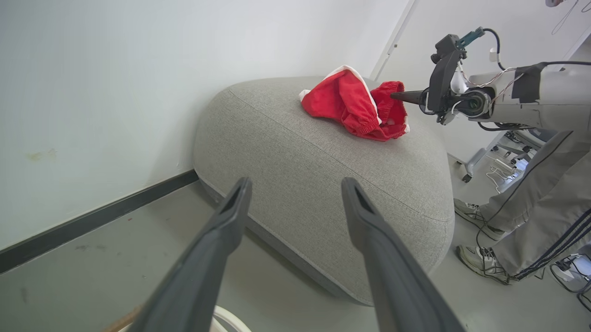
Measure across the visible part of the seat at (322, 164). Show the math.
True size: about 52.2 cm
Opposite edges: (226, 88), (442, 259)
Size in the image = sqrt((442 - 226)^2 + (259 - 88)^2) = 275 px
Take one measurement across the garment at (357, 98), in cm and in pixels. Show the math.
True size: about 9.3 cm
Opposite edges: (348, 131), (363, 80)
Size in the image = sqrt((363 - 348)^2 + (131 - 80)^2) = 53 px
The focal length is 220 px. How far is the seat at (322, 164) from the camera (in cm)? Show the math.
Depth = focal length * true size / size in the image = 220 * 52.2 / 275 = 41.8 cm
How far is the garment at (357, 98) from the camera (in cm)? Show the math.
Depth = focal length * true size / size in the image = 220 * 9.3 / 53 = 38.6 cm
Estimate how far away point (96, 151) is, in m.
0.377
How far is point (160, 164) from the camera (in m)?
0.521
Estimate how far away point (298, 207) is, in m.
0.427
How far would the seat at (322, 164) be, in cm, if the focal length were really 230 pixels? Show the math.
Depth = focal length * true size / size in the image = 230 * 52.2 / 275 = 43.7 cm
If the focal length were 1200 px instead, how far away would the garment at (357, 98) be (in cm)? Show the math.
Depth = focal length * true size / size in the image = 1200 * 9.3 / 53 = 210.6 cm
